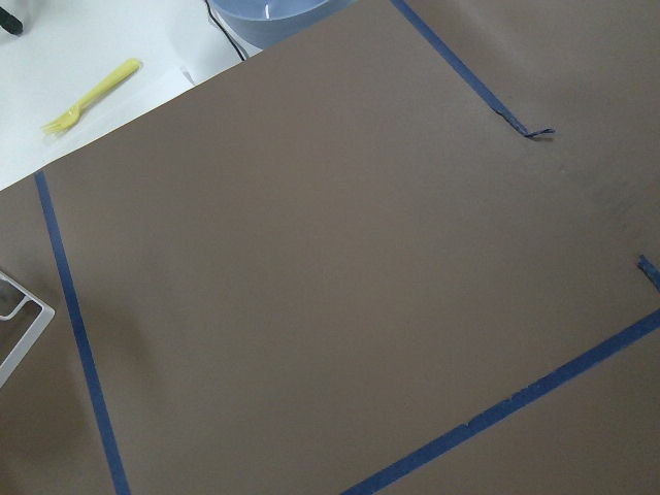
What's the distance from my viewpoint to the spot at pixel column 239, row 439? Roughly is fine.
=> 343 mm
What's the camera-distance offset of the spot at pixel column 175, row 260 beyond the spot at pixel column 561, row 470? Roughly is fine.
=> 113 mm
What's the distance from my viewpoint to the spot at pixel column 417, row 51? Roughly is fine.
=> 456 mm
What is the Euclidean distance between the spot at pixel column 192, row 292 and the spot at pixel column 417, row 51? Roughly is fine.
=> 304 mm
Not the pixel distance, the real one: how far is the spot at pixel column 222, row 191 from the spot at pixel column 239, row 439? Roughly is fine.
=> 211 mm
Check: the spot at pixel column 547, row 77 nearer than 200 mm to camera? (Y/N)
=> N
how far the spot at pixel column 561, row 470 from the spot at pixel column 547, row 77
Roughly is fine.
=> 315 mm
